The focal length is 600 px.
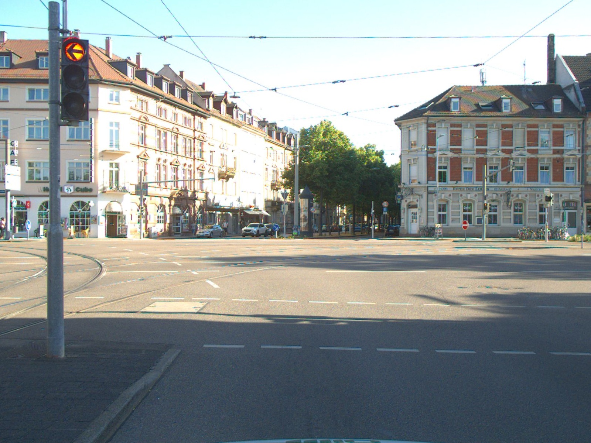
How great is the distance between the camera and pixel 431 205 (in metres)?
57.7

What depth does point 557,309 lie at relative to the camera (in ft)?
33.6

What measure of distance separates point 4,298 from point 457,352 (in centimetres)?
795

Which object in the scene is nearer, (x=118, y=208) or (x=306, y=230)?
(x=118, y=208)

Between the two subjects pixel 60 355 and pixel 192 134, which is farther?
pixel 192 134

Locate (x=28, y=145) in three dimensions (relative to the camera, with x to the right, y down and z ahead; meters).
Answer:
(-25.55, -6.95, 57.26)

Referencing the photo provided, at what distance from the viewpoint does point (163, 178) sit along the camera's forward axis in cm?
6660

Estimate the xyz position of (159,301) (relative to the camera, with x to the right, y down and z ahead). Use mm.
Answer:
(-2384, 1332, 10485)

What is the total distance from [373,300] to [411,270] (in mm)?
6567

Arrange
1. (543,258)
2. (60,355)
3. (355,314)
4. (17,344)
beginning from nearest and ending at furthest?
(60,355) → (17,344) → (355,314) → (543,258)

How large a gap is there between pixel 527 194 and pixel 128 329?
56.0 meters

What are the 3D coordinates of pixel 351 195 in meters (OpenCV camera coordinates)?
(7.05, -3.11, 74.98)

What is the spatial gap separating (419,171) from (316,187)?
52.9ft

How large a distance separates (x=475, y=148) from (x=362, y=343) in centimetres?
5380

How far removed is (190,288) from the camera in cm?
1221

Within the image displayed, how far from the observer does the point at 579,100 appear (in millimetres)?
58277

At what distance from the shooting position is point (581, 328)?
8.66m

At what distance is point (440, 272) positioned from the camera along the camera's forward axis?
656 inches

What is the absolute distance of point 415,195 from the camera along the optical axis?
58313 millimetres

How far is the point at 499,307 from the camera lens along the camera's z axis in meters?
10.5

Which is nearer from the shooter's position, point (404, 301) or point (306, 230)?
point (404, 301)

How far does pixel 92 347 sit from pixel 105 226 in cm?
5327

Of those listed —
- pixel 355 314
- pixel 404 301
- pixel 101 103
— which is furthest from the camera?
pixel 101 103
